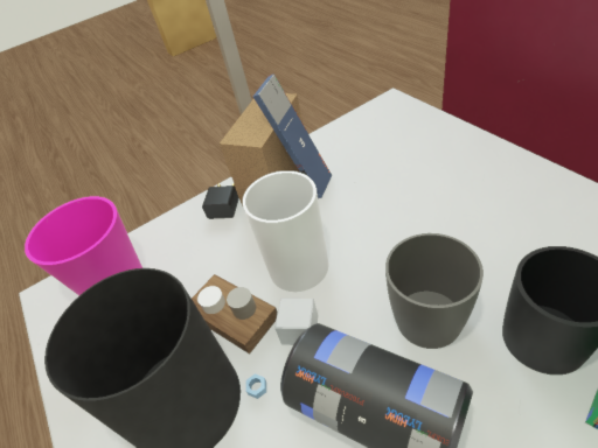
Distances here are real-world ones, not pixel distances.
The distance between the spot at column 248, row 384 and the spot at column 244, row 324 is 5.2cm.
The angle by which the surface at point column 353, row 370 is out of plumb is 87°.
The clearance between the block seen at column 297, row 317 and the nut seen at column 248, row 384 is 3.5cm.
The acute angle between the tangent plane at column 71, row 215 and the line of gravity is 8°.
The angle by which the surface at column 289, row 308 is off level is 0°.
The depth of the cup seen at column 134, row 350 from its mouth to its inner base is 11.7cm.
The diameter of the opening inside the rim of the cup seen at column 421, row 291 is 6.6cm.
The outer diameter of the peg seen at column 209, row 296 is 2.2cm.
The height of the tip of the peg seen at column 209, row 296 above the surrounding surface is 1.3cm.
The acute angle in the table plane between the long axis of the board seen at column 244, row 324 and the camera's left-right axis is 36°.
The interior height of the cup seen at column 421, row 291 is 6.9cm.
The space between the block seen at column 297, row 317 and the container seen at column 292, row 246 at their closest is 2.6cm.
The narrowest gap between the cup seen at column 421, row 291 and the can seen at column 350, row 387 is 2.7cm.
